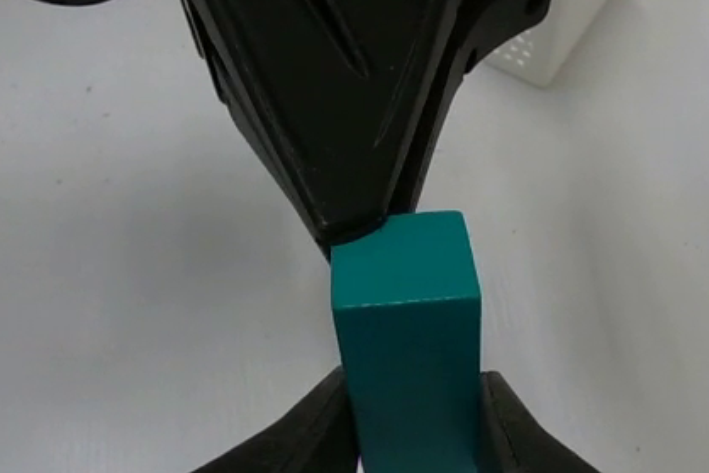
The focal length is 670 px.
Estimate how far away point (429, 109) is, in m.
0.15
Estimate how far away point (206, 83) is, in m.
0.44
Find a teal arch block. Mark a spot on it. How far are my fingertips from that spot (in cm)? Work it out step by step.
Where the fingertips would meet: pixel (417, 384), depth: about 14.9 cm
Teal arch block: pixel (404, 282), depth: about 11.4 cm
Ahead = object depth - fingertip depth = 11.4 - 14.9 = -3.5 cm
Right of the fingertips: about -0.1 cm
Down from the fingertips: about -2.2 cm
Distance = sqrt(ahead^2 + right^2 + down^2) = sqrt((-3.5)^2 + (-0.1)^2 + (-2.2)^2) = 4.1 cm
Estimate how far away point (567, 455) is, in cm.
9.6
